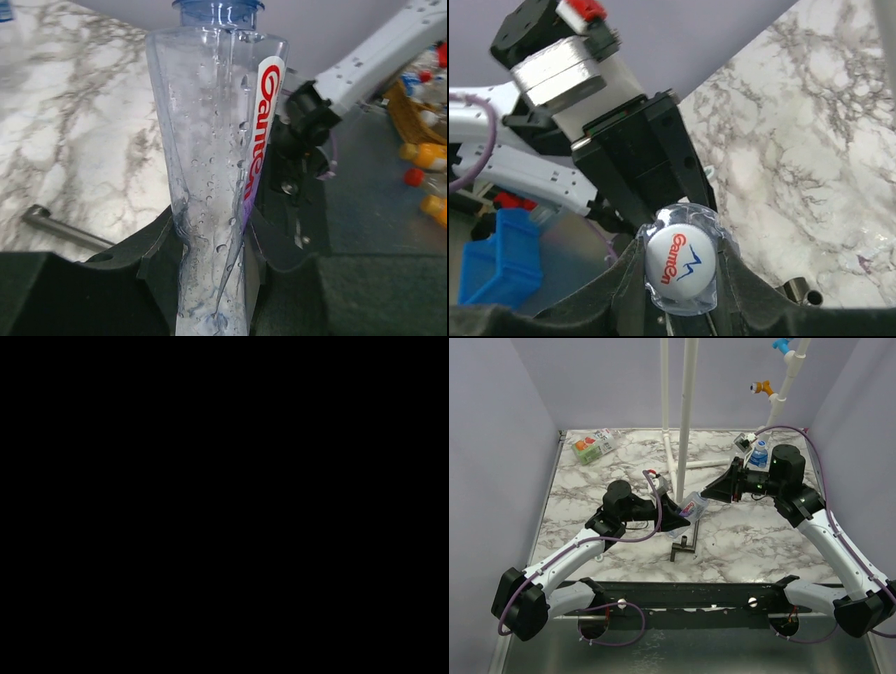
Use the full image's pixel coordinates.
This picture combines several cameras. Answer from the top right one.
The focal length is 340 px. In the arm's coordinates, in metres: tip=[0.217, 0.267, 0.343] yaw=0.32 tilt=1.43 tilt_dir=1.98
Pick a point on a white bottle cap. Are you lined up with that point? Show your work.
White bottle cap: pixel (682, 264)
Where the gripper would land, going straight down: (686, 246)
Gap right in the picture ≈ 0.007 m
Gap up in the picture ≈ -0.013 m
Picture right, in the arm's axes = (cos(yaw), sin(yaw)) = (cos(0.32), sin(0.32)) = (0.949, 0.315)
Picture up, in the arm's axes = (-sin(yaw), cos(yaw)) = (-0.315, 0.949)
Move = gap right * picture right + gap up * picture up = 0.007 * (0.949, 0.315) + (-0.013) * (-0.315, 0.949) = (0.011, -0.010) m
Target = tip + move = (0.217, 0.267) + (0.011, -0.010) = (0.228, 0.257) m
Distance to move = sqrt(0.011^2 + (-0.010)^2) = 0.015 m
Lined up (within 0.02 m)? 0.015 < 0.02, so yes
